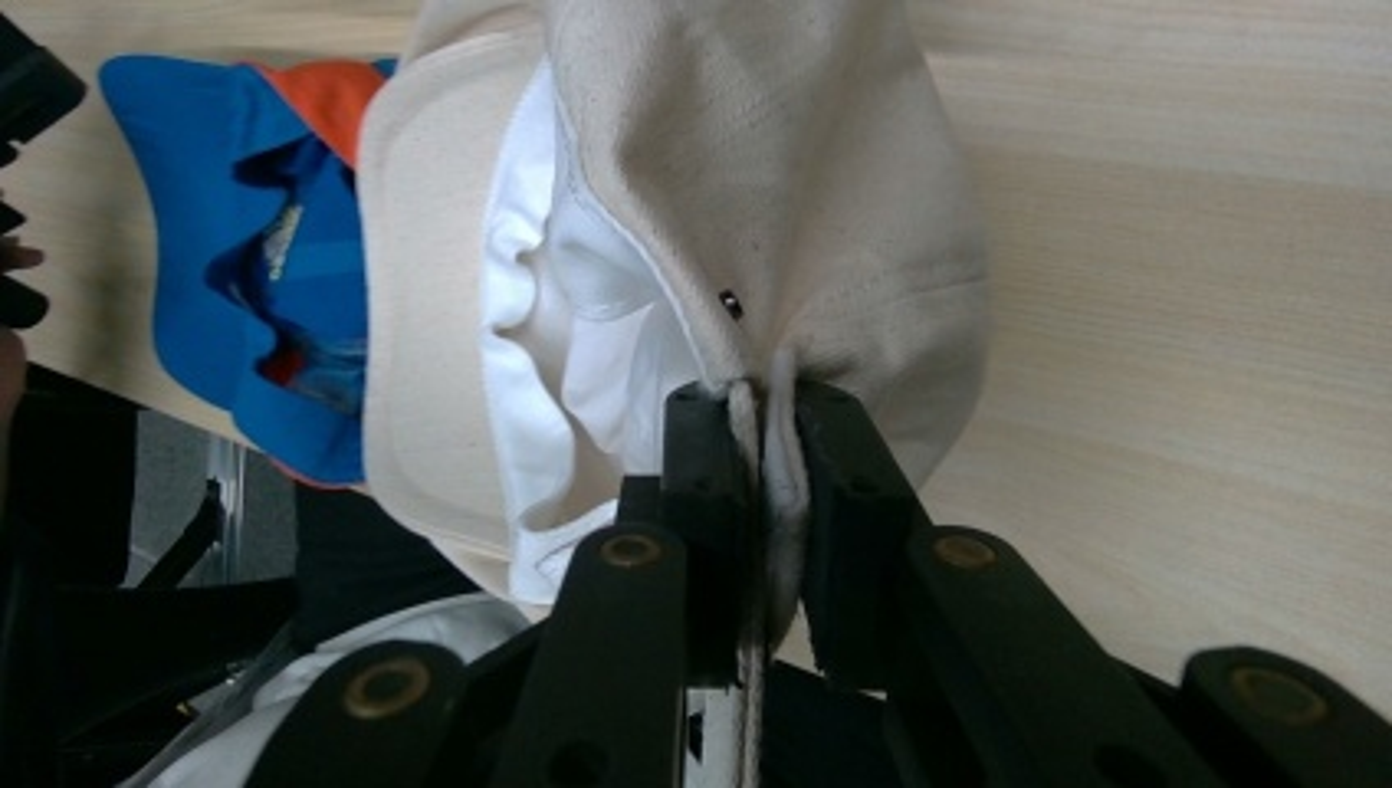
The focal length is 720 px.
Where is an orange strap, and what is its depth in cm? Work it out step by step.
Position in the image: (326, 90)
Endpoints: (302, 119), (358, 63)
Size in the image = sqrt((358 - 302)**2 + (119 - 63)**2) = 79 px
Physical size ~ 3.0 cm
Depth = focal length * physical size / size in the image = 720 * 3.0 / 79 = 27.3 cm
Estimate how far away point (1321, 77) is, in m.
0.184
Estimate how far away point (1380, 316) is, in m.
0.186
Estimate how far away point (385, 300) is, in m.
0.265
